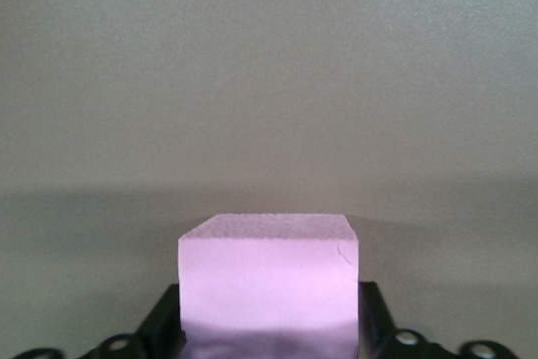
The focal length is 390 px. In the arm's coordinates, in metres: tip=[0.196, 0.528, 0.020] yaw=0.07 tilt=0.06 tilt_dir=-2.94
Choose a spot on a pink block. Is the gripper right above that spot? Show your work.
Pink block: pixel (269, 279)
Where the gripper would land: (274, 294)
Gap right in the image ≈ 0.004 m
Gap up in the image ≈ 0.024 m
Image right, in the arm's axes = (cos(yaw), sin(yaw)) = (cos(0.07), sin(0.07)) = (0.998, 0.070)
Image up, in the arm's axes = (-sin(yaw), cos(yaw)) = (-0.070, 0.998)
Move = gap right · image right + gap up · image up = 0.004 · (0.998, 0.070) + 0.024 · (-0.070, 0.998) = (0.002, 0.024) m
New position = tip + move = (0.196, 0.528) + (0.002, 0.024) = (0.198, 0.552) m
Length of the move = √(0.002² + 0.024²) = 0.024 m
Lined up (within 0.02 m)? 0.024 ≥ 0.02, so no
